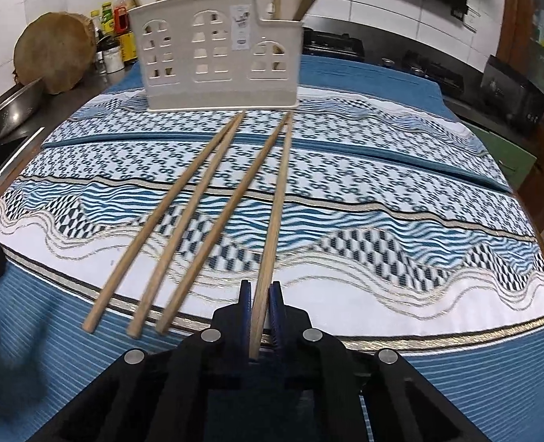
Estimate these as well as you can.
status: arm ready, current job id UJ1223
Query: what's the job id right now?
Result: UJ1223
Query: What distance is there between point <194, 204> and the patterned cloth at <418, 235>?
Result: 0.166 m
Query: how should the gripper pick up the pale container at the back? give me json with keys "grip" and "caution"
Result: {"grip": "pinch the top rim gently and lift straight up", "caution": "keep it upright so whatever is inside doesn't tip out"}
Query: So how far away from us is the patterned cloth at <418, 235> in this picture?
Result: 0.161 m
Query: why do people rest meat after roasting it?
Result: so it keeps more of its juices
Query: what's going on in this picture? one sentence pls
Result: four thin wooden sticks lie on a blue, white and black patterned cloth in front of a pale plastic holder, with a dark gripper at the bottom edge.
